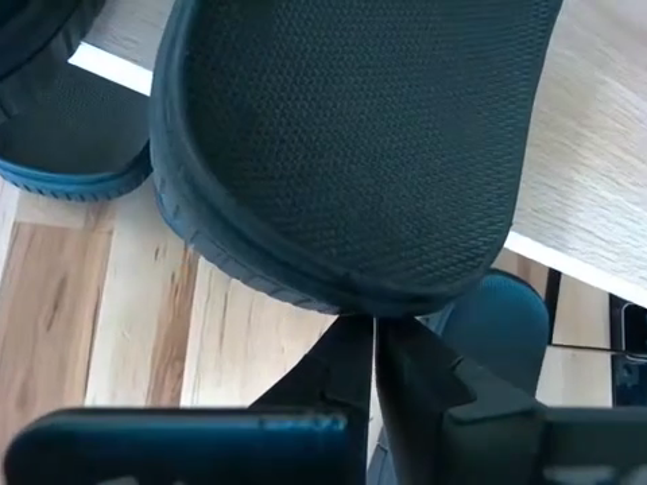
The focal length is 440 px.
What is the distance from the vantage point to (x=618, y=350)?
32.8 centimetres

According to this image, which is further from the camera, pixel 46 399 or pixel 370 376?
pixel 46 399

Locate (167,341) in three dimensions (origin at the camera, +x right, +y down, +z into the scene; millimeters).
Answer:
(-82, 52, 232)

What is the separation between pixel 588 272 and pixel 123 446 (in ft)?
0.50

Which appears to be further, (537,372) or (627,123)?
(537,372)

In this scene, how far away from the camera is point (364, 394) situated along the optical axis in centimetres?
6.2

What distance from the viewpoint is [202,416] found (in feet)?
0.12

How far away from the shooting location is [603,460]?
0.04 metres

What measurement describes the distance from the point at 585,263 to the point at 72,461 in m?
0.15

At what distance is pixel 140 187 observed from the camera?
23.9cm

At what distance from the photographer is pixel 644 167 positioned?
0.16 m

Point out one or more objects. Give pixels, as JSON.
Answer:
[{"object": "slide", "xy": [351, 148]}]

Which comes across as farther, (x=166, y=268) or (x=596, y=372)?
(x=596, y=372)

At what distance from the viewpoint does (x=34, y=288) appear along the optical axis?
0.22 metres

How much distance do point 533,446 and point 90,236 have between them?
236 mm

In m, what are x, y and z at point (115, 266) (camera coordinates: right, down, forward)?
(-0.108, 0.012, 0.229)

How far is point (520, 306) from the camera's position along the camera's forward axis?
271 millimetres

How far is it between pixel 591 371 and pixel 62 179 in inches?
14.49
